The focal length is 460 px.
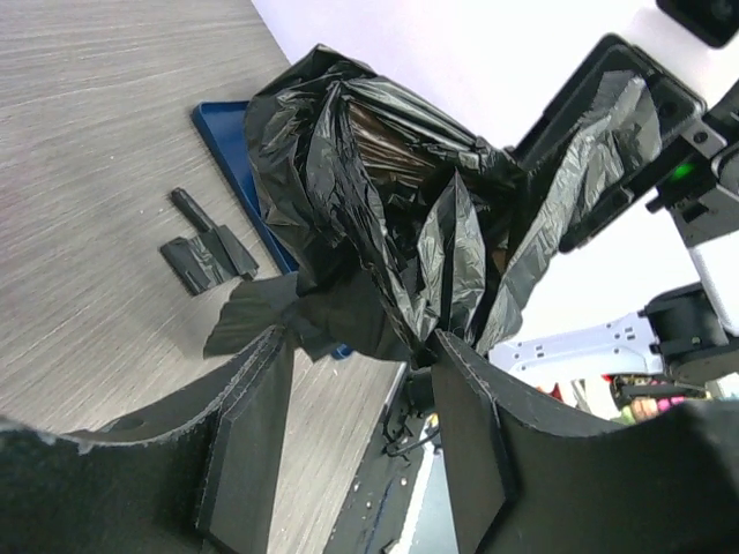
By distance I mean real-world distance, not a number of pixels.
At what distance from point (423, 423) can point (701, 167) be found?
504 mm

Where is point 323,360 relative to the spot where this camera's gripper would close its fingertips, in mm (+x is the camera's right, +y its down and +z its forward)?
(-55, 84, 422)

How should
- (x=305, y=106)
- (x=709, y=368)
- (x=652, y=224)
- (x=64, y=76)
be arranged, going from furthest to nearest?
(x=652, y=224) → (x=709, y=368) → (x=64, y=76) → (x=305, y=106)

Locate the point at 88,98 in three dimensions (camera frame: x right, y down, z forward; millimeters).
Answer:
(-271, -173, 430)

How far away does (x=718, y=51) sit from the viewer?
20.8 cm

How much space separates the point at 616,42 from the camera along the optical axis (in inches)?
8.71

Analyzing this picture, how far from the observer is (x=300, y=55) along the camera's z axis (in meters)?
0.792

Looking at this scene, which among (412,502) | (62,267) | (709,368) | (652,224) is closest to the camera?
(62,267)

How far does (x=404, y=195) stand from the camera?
170 millimetres

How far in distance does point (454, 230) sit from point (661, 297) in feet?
1.571

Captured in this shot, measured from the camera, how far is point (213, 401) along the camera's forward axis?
0.272 feet

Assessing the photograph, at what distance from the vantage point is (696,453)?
0.034 metres

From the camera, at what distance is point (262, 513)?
0.101m

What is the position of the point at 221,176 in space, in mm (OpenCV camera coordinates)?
(-177, -123, 536)

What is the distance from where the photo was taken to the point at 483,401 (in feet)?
0.274

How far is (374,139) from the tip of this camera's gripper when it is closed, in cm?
7.1

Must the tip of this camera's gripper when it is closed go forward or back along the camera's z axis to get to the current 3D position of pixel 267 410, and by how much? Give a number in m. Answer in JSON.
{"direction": "back", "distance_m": 0.045}

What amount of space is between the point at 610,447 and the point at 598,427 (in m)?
0.023

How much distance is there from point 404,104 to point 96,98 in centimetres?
40.5

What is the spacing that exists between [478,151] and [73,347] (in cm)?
33.6

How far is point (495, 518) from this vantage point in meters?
0.073

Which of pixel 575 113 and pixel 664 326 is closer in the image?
pixel 575 113

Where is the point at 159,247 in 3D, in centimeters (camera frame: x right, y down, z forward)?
(-20.4, -3.1, 43.7)

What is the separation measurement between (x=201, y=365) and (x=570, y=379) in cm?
43.3

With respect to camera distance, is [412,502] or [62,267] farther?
[412,502]

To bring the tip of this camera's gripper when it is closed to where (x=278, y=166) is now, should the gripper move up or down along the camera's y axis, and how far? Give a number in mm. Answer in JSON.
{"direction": "up", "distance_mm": 62}

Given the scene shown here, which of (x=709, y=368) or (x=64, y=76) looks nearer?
(x=64, y=76)
